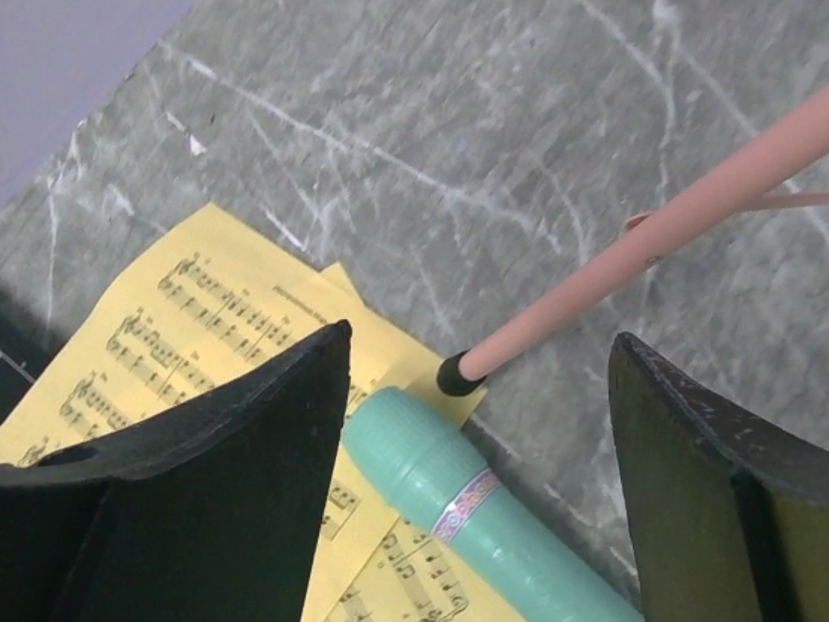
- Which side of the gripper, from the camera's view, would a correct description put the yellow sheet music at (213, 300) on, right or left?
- Left.
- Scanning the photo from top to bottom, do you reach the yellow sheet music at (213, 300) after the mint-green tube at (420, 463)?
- No.
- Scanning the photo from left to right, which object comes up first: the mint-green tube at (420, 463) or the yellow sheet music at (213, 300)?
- The yellow sheet music.
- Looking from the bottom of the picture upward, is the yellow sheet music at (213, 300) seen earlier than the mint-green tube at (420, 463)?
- No.
